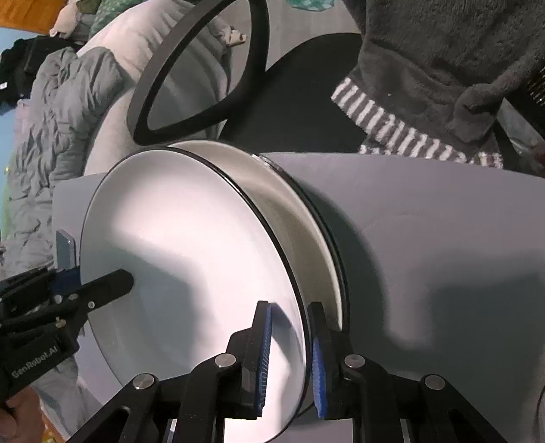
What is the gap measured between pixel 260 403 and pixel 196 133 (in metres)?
0.433

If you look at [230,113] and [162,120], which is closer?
[230,113]

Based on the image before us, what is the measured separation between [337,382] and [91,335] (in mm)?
359

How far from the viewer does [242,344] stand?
90 mm

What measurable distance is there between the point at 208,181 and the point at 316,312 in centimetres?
7.6

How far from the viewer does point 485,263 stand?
97 millimetres

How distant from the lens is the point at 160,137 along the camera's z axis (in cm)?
34.5

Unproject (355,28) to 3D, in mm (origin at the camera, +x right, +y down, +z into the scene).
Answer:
(268, -669, 708)

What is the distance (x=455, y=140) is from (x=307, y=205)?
25.0 cm

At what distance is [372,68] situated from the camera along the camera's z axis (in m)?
0.284

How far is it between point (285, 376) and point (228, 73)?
1.058 metres

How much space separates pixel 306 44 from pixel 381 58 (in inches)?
5.13

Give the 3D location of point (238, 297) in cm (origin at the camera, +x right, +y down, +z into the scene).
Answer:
(-1.8, 3.9, 13.5)

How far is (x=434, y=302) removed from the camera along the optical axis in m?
0.109

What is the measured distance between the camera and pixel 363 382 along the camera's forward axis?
0.065 metres

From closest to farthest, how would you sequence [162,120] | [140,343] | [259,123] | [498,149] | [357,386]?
[357,386]
[140,343]
[498,149]
[259,123]
[162,120]

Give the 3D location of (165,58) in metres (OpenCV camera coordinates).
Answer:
(-0.133, -0.204, 0.267)

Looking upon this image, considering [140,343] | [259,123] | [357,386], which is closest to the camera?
[357,386]

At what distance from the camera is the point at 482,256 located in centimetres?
9.8

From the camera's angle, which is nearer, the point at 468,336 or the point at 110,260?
the point at 468,336

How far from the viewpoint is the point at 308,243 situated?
0.116 m

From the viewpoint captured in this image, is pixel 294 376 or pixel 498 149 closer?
pixel 294 376

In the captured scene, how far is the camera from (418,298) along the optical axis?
113mm
